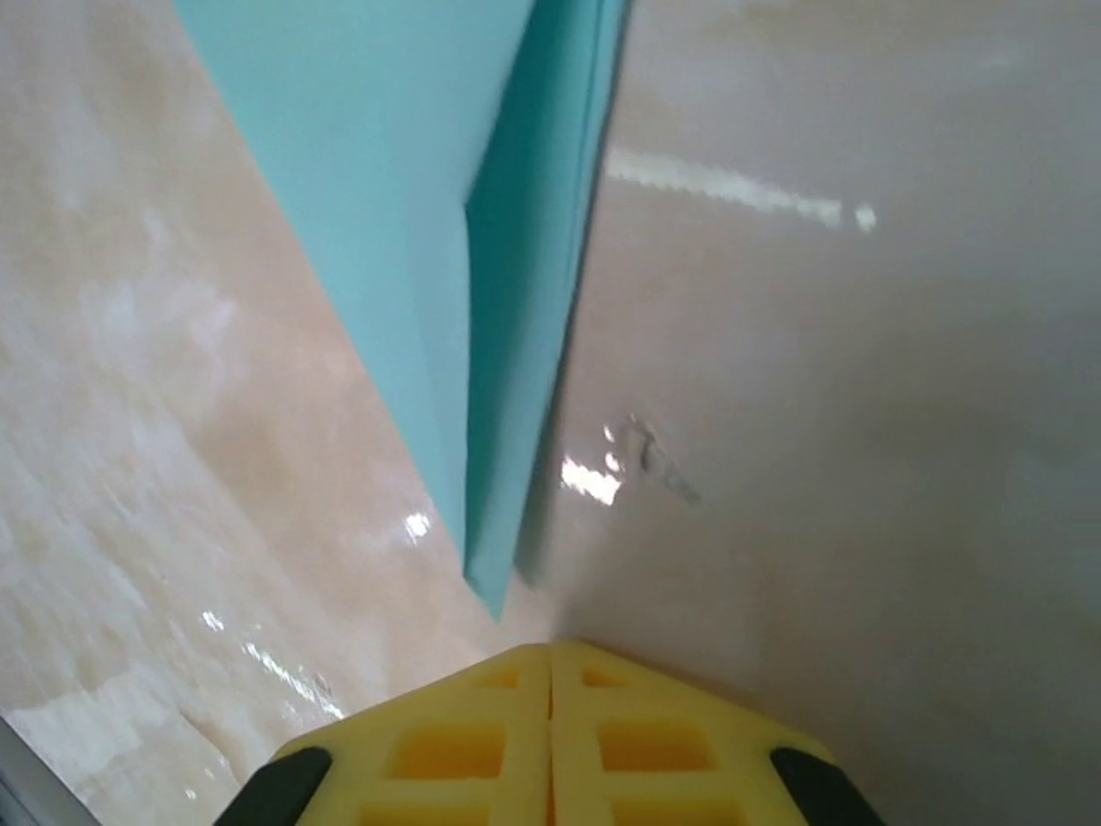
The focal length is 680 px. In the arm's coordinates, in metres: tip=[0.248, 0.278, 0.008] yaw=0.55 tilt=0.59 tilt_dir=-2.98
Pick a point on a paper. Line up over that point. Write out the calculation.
Paper: at (422, 133)
Spot straight below the gripper: (555, 675)
Error right in the picture ≈ -0.015 m
Error up in the picture ≈ 0.070 m
Picture right, in the arm's axes = (cos(yaw), sin(yaw)) = (cos(0.55), sin(0.55)) = (0.853, 0.523)
Picture up, in the arm's axes = (-sin(yaw), cos(yaw)) = (-0.523, 0.853)
Move = error right × picture right + error up × picture up = -0.015 × (0.853, 0.523) + 0.070 × (-0.523, 0.853) = (-0.049, 0.052) m
Target = tip + move = (0.248, 0.278) + (-0.049, 0.052) = (0.199, 0.330) m
Distance to move = √((-0.049)² + 0.052²) = 0.071 m
Lined up to begin with (within 0.02 m)? 0.071 ≥ 0.02, so no
